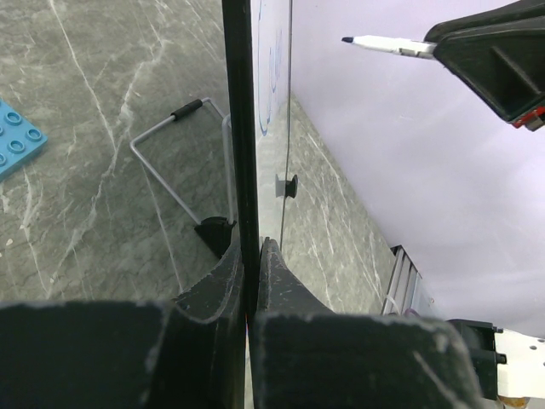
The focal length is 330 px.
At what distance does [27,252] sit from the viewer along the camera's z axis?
227mm

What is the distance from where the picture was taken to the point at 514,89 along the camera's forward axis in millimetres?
224

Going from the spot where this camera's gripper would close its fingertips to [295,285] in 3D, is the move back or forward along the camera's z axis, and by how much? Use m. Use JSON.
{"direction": "back", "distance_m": 0.056}

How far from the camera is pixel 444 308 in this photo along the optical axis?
0.728 m

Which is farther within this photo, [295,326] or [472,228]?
[472,228]

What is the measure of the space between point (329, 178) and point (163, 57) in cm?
33.5

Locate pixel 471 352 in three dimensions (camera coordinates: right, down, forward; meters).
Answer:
(0.239, 0.174, 0.393)

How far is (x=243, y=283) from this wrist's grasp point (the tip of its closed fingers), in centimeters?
5.3

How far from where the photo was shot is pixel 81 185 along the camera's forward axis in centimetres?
27.2

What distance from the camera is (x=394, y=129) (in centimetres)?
61.2

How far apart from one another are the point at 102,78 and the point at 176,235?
17.2 cm

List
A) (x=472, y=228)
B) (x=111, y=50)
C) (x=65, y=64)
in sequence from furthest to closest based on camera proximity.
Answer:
(x=472, y=228), (x=111, y=50), (x=65, y=64)

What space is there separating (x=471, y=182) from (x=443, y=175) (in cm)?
4.9

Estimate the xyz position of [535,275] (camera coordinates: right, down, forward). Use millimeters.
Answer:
(494, 129, 617)

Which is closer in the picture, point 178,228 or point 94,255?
point 94,255

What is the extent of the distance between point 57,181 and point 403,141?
0.553 meters

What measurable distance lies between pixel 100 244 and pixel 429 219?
23.52 inches

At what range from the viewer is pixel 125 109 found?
332 millimetres

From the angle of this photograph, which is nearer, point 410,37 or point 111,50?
point 111,50

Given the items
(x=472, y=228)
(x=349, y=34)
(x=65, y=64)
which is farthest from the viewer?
(x=472, y=228)

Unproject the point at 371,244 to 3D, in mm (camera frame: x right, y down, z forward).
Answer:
(187, 70, 621)

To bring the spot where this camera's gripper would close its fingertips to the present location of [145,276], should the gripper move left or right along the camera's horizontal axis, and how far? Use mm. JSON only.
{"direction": "left", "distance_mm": 101}

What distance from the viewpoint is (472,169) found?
23.03 inches

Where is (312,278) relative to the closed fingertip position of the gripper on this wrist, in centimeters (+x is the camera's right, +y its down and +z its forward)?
(6.2, 7.9, 30.1)

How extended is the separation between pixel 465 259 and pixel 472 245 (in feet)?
0.112

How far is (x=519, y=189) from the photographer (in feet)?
1.861

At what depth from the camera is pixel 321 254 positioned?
486 millimetres
